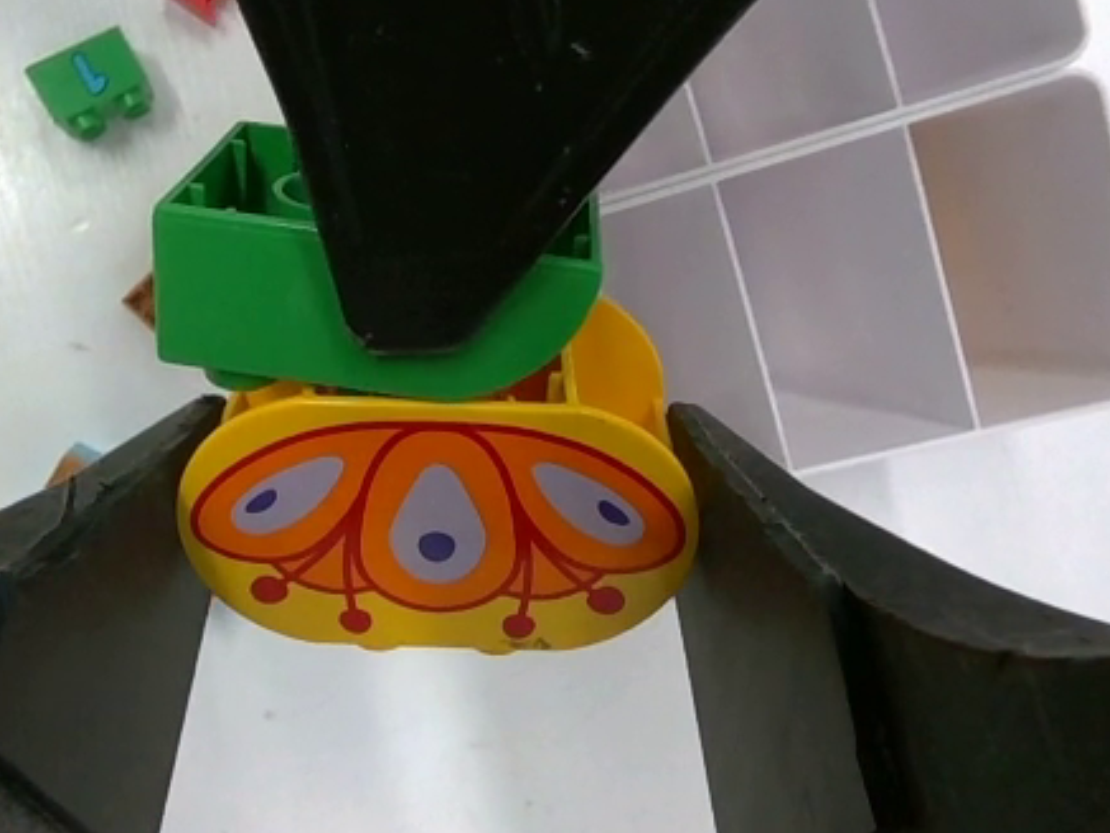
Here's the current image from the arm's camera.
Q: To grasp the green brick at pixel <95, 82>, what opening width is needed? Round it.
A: 0.03 metres.
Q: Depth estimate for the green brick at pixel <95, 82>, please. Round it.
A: 0.31 metres.
